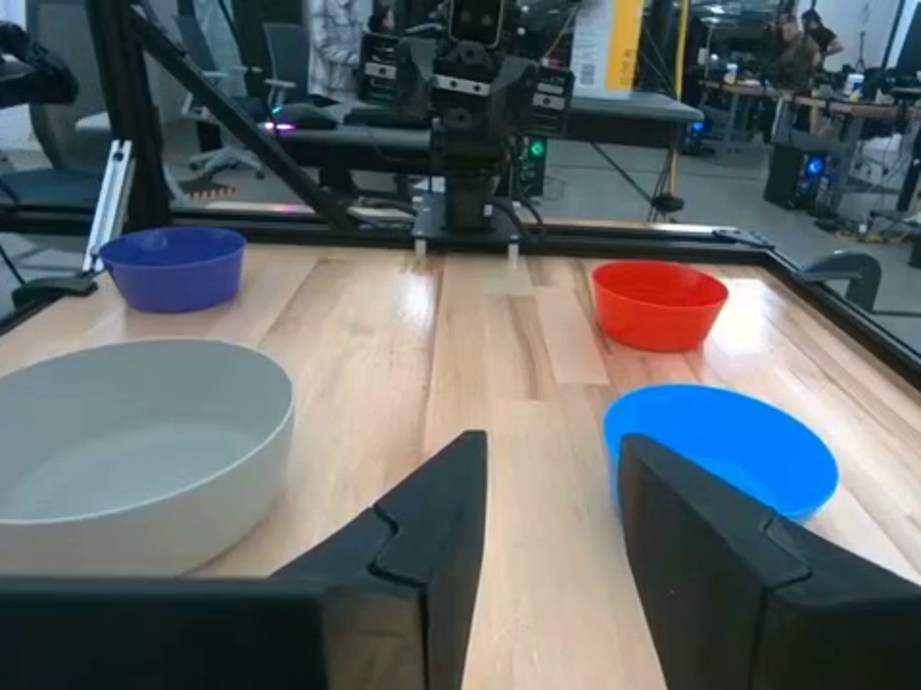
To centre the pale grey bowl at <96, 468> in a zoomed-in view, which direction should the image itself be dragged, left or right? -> Right
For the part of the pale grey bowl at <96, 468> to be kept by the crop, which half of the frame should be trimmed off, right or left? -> Right
